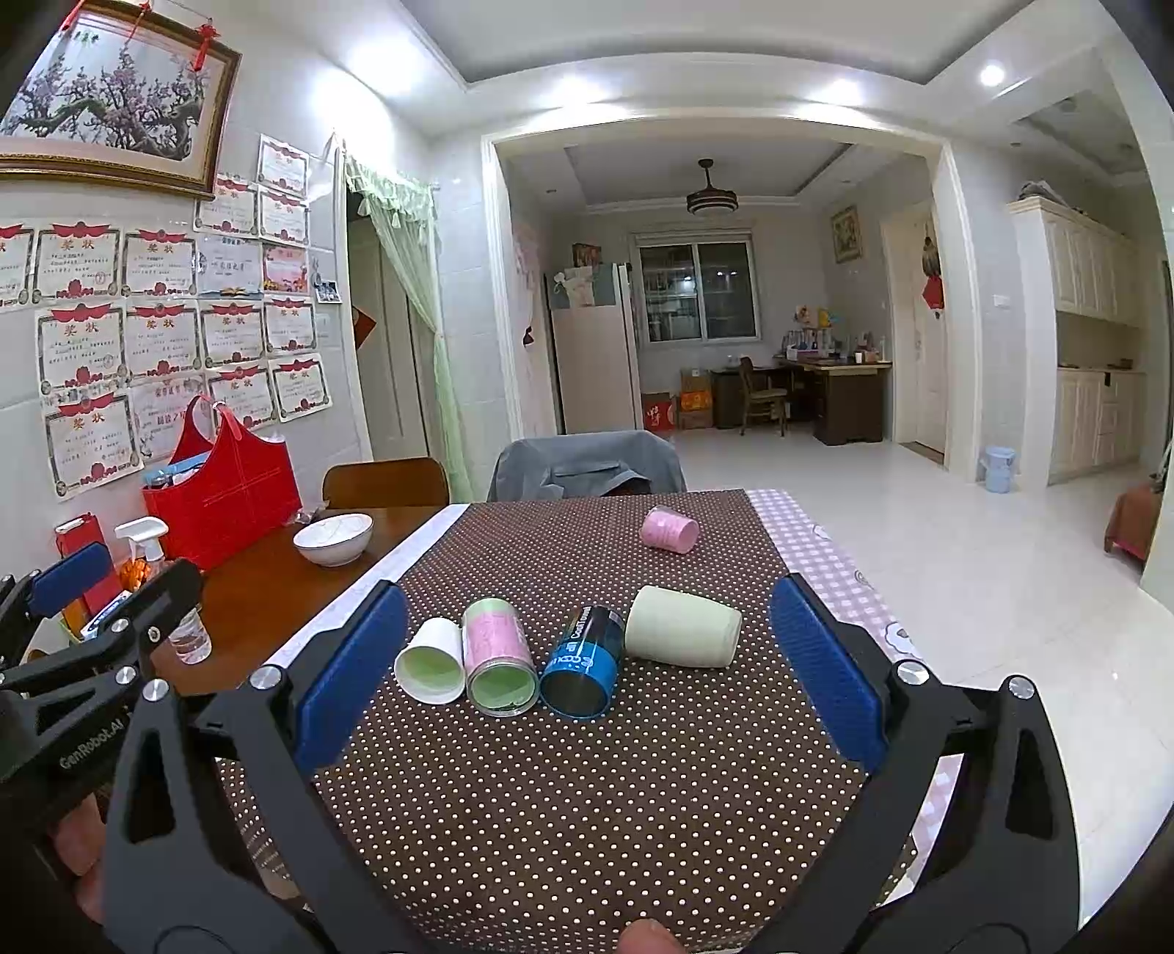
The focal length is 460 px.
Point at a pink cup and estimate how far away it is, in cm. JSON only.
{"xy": [666, 528], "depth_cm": 66.6}
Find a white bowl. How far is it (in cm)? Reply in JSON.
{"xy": [323, 551], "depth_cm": 69.6}
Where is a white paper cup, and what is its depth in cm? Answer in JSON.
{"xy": [430, 667], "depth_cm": 40.9}
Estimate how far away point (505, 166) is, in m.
2.56
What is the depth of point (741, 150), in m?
3.07
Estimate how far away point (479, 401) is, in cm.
256.1
